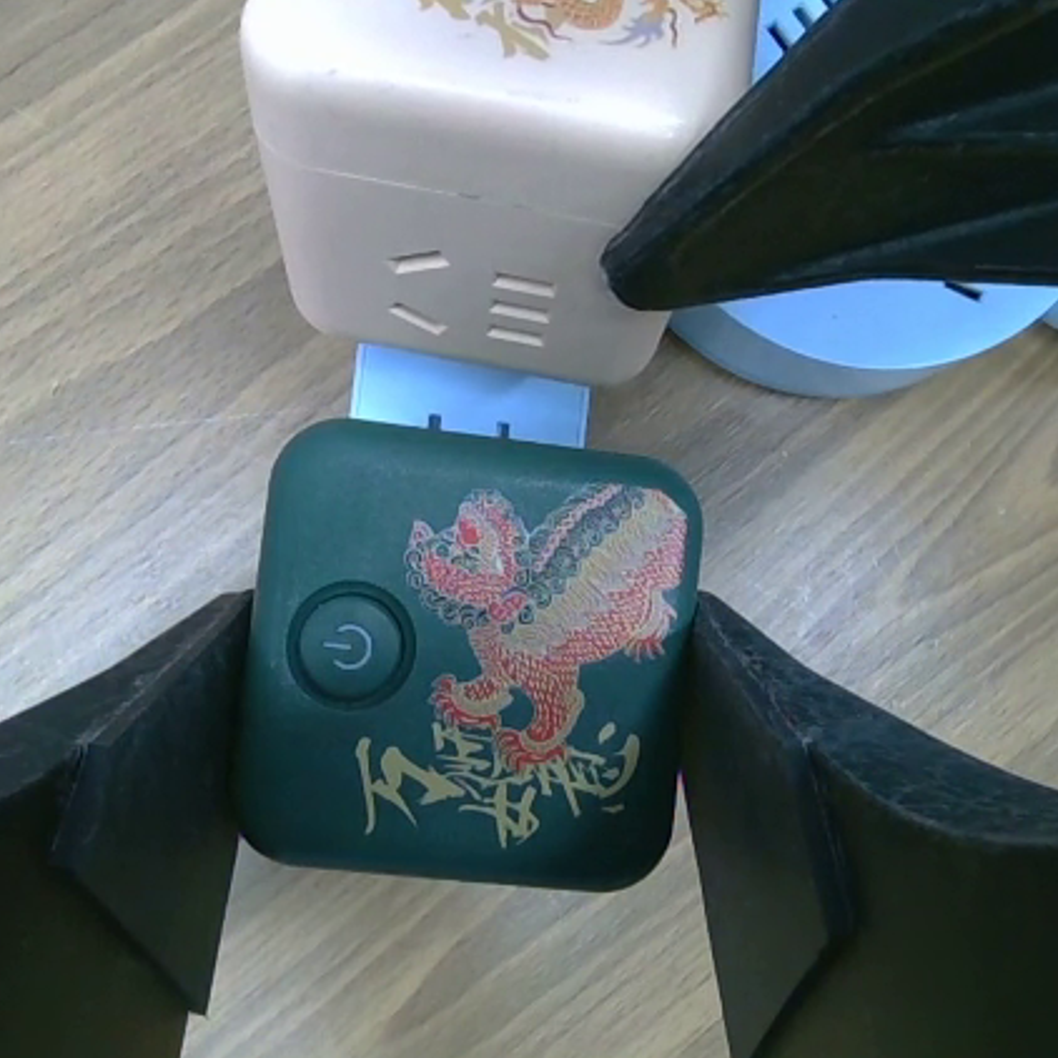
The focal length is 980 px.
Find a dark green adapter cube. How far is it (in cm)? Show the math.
Location: (470, 625)
Edge pixels: (444, 877), (490, 440)
Size in pixels = sqrt((490 - 444)^2 + (877 - 440)^2) = 439 px
True size: about 5.5 cm
Distance = focal length * true size / size in pixels = 980 * 5.5 / 439 = 12.3 cm
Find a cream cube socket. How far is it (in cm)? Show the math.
Location: (487, 63)
Edge pixels: (256, 135), (703, 135)
Size in pixels = 703 - 256 = 447 px
True size: about 5.1 cm
Distance = focal length * true size / size in pixels = 980 * 5.1 / 447 = 11.2 cm
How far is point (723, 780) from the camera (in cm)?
11.4
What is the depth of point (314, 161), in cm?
11.3
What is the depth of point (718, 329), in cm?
19.7
